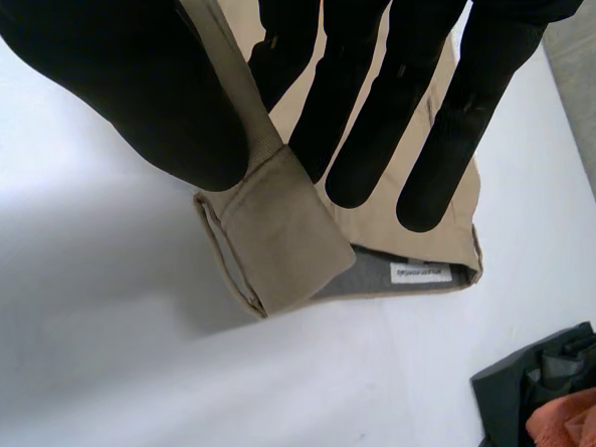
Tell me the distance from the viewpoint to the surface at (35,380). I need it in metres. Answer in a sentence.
It's roughly 0.186 m from the lens.
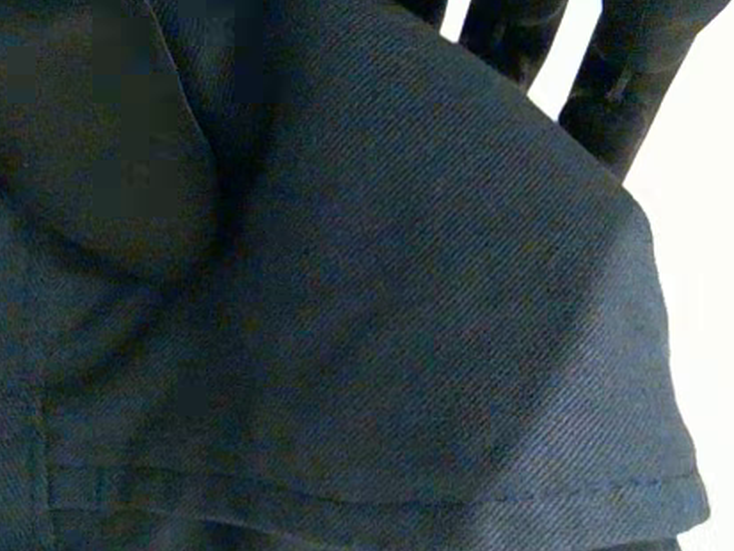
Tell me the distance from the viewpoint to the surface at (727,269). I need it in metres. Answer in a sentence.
It's roughly 0.608 m from the lens.
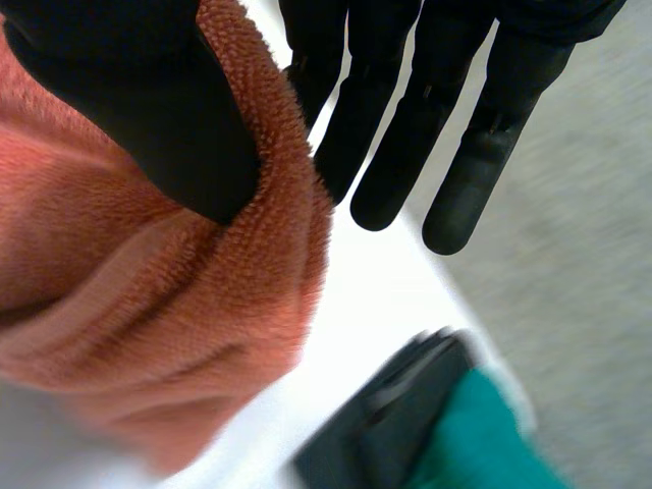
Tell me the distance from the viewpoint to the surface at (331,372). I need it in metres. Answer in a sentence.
It's roughly 0.355 m from the lens.
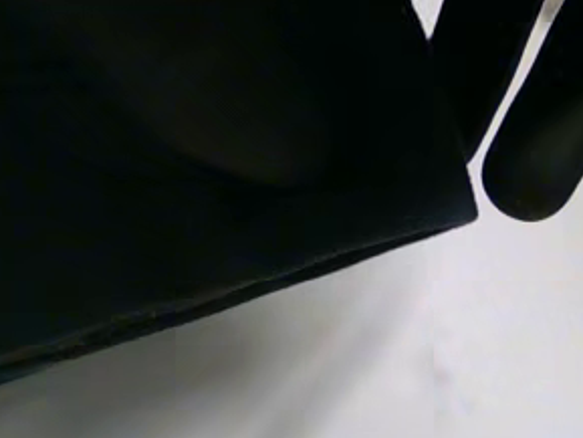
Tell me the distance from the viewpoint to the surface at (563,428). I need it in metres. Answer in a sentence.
It's roughly 0.350 m from the lens.
